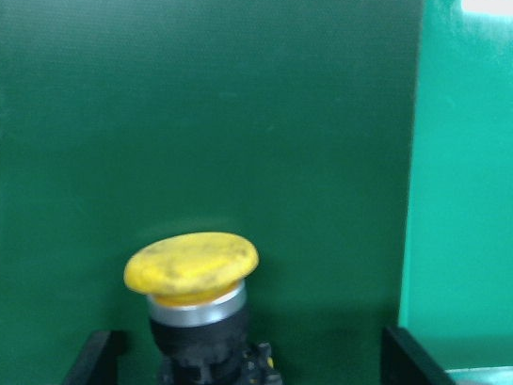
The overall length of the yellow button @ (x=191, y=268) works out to 40 millimetres.
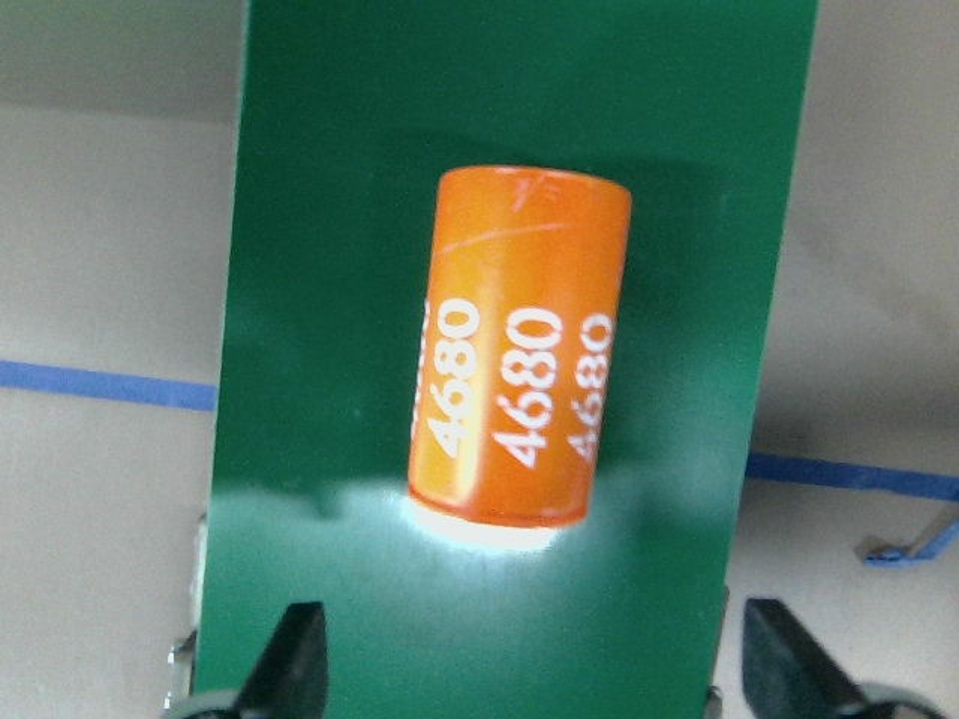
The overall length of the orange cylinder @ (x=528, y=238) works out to 80 millimetres.
